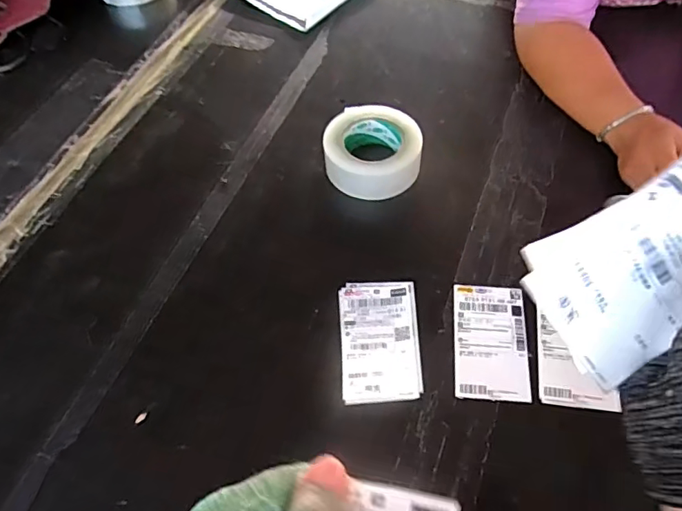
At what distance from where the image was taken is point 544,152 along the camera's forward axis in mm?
733

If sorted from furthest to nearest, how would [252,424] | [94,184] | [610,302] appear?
[94,184], [252,424], [610,302]

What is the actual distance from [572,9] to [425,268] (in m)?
0.47

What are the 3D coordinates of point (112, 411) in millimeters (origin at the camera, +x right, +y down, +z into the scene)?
(-235, 161, 557)

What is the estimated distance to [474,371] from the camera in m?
0.56

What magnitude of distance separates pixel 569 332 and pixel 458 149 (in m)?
0.51

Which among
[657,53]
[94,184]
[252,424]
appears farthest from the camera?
[657,53]

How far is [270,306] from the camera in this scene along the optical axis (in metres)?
0.60

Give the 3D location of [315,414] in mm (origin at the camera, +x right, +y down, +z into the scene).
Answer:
(-25, 162, 541)

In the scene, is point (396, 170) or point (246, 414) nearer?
point (246, 414)

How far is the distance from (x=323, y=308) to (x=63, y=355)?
0.28 metres

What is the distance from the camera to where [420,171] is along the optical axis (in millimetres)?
718

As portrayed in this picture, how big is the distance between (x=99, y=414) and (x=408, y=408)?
0.32 m

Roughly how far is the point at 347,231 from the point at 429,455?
281 mm

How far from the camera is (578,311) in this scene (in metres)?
0.27

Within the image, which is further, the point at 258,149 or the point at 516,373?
the point at 258,149

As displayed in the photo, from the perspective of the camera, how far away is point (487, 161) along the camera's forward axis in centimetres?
72.5

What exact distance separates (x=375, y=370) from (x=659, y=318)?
336 mm

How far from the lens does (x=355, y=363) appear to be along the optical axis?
567mm

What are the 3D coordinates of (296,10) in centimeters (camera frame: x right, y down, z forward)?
(-7.6, -42.2, 91.6)

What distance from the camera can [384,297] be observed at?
61.3 centimetres

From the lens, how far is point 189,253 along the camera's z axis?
65.6cm
